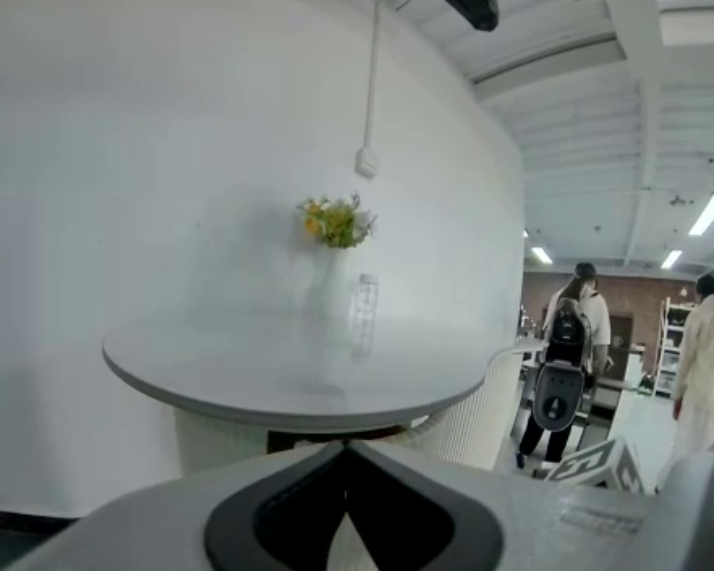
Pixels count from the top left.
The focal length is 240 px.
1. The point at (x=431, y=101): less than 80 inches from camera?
Yes.
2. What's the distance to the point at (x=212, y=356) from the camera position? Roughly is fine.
Maybe 8 inches.
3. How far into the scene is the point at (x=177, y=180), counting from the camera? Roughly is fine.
I'd say 21 inches.
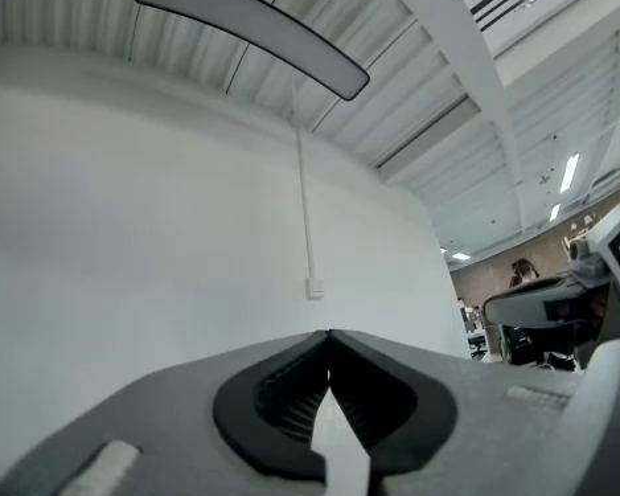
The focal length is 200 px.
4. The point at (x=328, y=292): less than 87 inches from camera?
Yes.
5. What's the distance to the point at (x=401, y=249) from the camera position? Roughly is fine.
Maybe 62 inches.
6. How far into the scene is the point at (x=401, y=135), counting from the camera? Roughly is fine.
I'd say 61 inches.
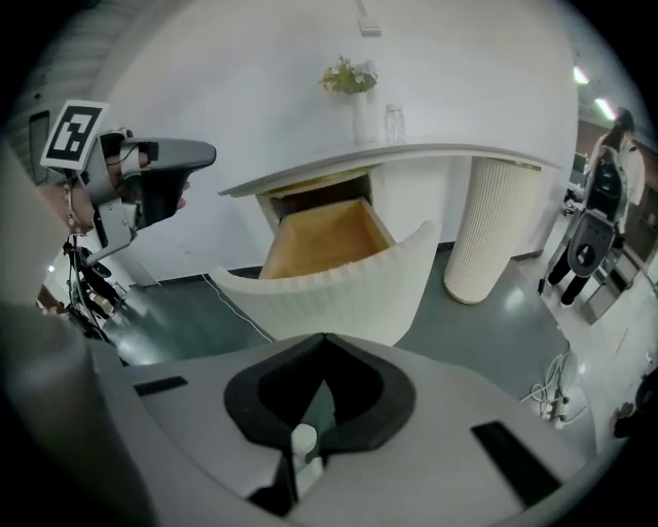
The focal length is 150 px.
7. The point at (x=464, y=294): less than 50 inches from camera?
Yes.
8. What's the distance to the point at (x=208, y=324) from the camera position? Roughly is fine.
Maybe 40 inches.
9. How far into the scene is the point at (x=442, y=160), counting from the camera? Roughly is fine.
I'd say 25 inches.
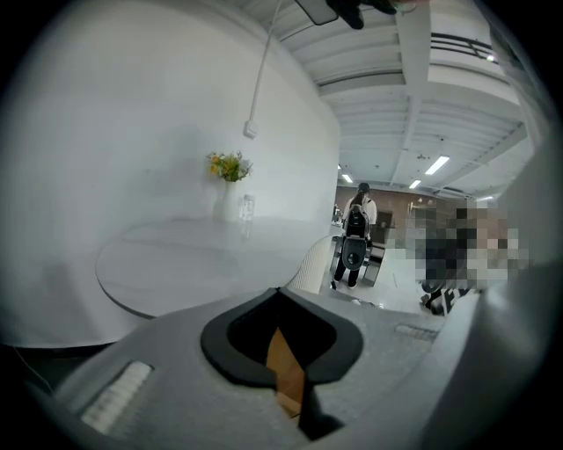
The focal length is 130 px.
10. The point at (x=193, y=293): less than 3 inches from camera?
No.
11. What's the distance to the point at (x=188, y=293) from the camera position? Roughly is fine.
Maybe 6 inches.
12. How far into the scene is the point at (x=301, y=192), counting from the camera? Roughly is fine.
I'd say 54 inches.
